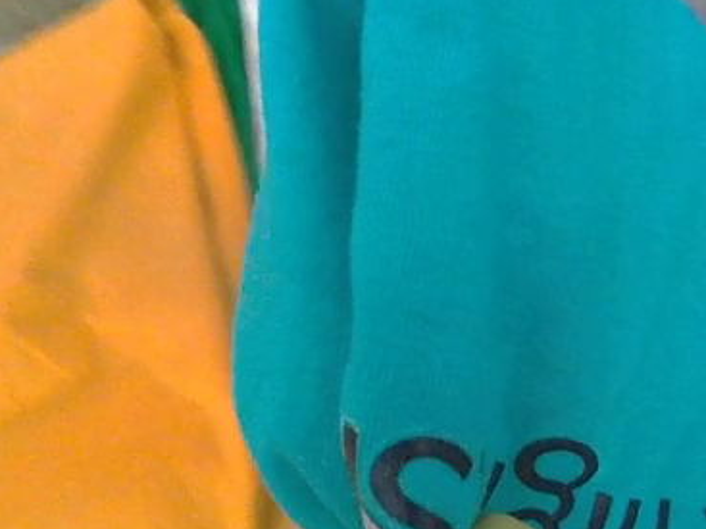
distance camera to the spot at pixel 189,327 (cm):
22.9
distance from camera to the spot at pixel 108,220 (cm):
24.8
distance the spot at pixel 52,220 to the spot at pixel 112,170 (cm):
2.4
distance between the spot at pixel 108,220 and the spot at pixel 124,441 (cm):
7.0
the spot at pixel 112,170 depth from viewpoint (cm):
25.1
